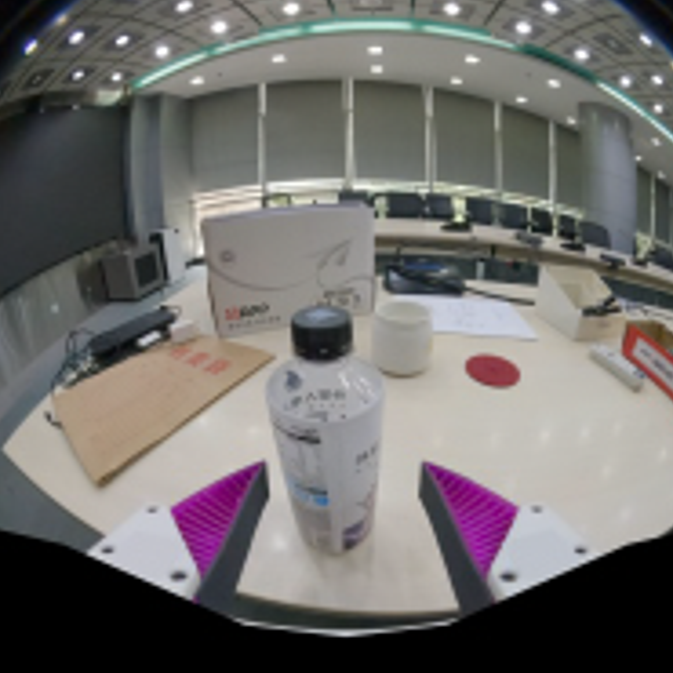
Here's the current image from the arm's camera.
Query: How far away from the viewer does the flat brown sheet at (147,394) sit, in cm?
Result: About 40.5 cm
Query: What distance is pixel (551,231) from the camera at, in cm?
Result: About 490.1 cm
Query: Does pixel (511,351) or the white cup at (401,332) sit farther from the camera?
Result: Pixel (511,351)
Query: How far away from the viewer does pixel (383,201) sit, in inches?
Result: About 183.4 in
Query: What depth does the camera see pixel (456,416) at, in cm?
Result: About 36.1 cm
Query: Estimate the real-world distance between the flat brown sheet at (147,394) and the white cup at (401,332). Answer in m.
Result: About 0.378 m
